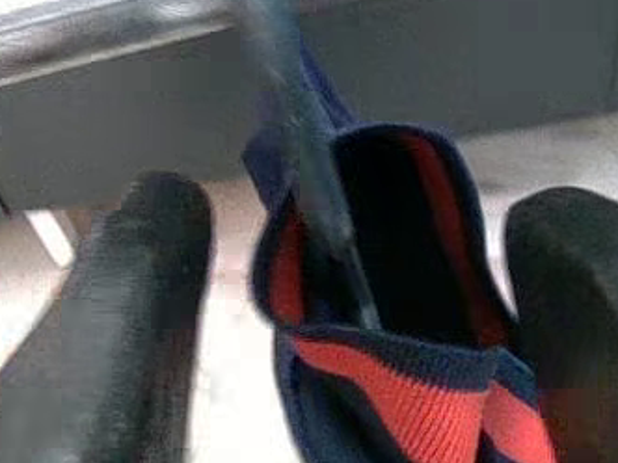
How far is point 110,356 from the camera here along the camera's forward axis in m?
0.064

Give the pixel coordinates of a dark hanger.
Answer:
[263,13]

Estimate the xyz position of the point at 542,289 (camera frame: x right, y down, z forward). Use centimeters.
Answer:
(2.7, 0.7, 8.8)

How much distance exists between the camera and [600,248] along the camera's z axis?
0.262 ft

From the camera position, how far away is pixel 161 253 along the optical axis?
0.265ft

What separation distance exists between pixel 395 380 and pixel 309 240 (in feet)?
0.066

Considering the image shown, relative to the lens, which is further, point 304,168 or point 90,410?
point 304,168

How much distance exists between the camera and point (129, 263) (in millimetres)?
78

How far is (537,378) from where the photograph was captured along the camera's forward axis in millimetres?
88

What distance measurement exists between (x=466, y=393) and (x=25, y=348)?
0.169ft

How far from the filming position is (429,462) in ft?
0.319

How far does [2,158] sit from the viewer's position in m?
0.881

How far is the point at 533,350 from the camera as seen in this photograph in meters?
0.089

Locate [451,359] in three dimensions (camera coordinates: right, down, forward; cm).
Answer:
(1.7, 1.5, 9.0)

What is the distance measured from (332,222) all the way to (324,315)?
17mm
